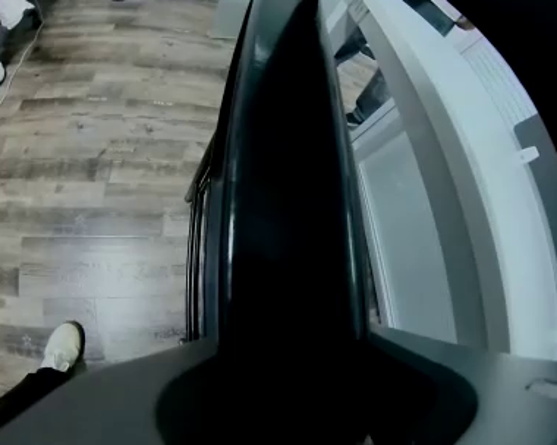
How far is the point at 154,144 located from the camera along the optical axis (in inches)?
31.72

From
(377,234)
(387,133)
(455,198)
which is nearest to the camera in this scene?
(455,198)

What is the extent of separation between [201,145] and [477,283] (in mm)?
957

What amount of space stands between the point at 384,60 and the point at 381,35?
0.124ft

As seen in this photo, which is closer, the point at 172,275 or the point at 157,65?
the point at 172,275

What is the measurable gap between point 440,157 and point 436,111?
0.048 metres

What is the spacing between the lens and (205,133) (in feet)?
2.940

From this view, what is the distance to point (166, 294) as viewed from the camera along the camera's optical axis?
2.280 ft

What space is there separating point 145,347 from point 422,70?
931mm

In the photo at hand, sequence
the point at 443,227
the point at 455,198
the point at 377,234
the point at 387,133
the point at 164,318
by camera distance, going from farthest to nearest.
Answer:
the point at 377,234 → the point at 387,133 → the point at 164,318 → the point at 443,227 → the point at 455,198

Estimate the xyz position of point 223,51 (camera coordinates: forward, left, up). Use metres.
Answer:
(1.055, 0.333, 0.947)

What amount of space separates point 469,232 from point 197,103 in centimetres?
108.6

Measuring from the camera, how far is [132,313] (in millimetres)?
639

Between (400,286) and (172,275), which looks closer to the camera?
(172,275)

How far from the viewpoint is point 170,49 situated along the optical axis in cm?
93.8

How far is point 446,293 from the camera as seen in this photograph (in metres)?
0.670

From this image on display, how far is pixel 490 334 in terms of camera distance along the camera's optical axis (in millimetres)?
131

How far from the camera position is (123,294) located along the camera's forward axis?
64.5 cm

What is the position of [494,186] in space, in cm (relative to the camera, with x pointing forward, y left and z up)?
(16.2, -22.0, 3.7)

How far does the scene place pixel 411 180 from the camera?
2.682 feet

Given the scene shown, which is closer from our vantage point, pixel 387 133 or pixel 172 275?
pixel 172 275

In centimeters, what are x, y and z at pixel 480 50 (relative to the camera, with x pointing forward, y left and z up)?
(45.7, -68.0, 61.4)

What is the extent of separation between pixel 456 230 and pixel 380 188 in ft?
2.951
